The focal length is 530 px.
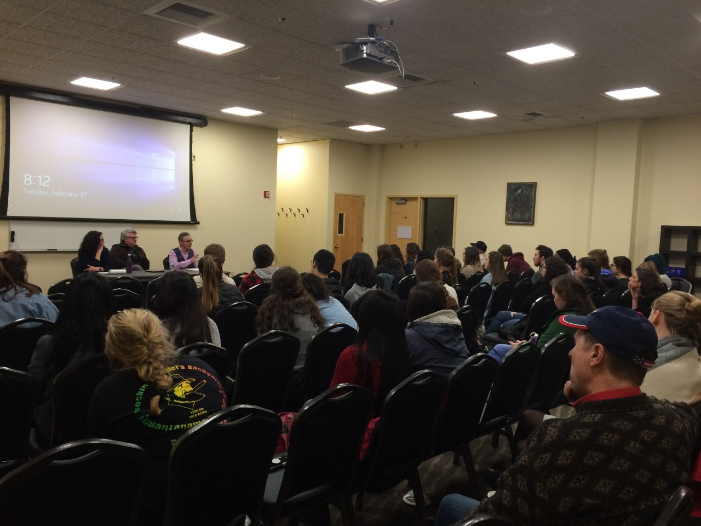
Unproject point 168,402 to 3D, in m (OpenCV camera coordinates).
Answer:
(-0.61, 0.47, 1.76)

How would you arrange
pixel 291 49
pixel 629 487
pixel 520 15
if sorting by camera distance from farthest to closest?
pixel 291 49 → pixel 520 15 → pixel 629 487

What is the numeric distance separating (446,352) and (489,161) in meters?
8.42

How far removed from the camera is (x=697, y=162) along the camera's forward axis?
809 centimetres

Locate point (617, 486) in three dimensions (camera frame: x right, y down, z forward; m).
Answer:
(0.60, 0.50, 1.18)

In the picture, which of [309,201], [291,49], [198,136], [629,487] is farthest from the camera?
[309,201]

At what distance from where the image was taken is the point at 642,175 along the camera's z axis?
8648mm

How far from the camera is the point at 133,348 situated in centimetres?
179

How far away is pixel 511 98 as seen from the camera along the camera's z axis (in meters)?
7.28

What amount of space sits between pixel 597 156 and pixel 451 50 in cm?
480

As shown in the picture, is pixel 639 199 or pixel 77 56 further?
pixel 639 199

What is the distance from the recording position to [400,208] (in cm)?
1205

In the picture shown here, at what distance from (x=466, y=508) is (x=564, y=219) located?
871cm

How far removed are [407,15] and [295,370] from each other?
3.07 m

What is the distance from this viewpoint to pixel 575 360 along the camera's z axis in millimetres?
1457

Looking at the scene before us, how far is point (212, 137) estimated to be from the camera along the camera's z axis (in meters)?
9.55

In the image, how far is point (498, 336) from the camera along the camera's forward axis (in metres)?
4.98

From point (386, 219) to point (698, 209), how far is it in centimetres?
615

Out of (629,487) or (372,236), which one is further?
(372,236)

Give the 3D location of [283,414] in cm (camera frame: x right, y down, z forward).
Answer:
(-31, 70, 244)

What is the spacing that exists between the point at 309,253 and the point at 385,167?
2706 mm

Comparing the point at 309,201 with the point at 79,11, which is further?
the point at 309,201

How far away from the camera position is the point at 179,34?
504cm
